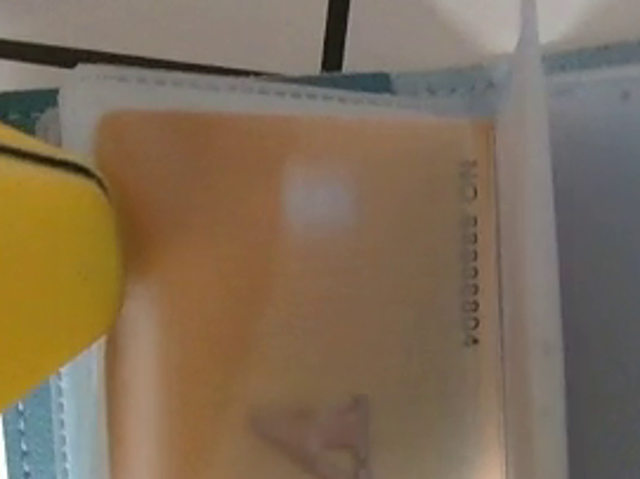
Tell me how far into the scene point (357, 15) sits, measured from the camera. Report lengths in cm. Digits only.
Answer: 14
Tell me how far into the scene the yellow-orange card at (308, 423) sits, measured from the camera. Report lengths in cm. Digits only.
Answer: 11
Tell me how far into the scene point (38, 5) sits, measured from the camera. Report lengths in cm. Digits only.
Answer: 18
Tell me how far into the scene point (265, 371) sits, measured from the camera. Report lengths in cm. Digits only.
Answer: 10
